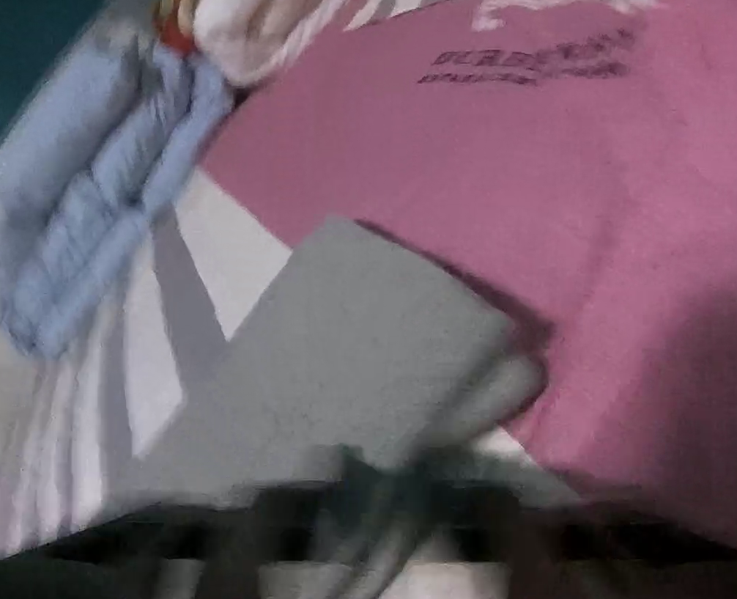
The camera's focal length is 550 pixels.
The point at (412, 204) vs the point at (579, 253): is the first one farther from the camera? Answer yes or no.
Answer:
Yes
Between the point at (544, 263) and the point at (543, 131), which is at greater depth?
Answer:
The point at (543, 131)
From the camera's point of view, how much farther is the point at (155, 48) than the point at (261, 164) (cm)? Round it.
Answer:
25cm
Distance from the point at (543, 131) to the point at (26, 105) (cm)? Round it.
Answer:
174cm
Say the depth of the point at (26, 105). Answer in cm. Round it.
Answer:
139cm
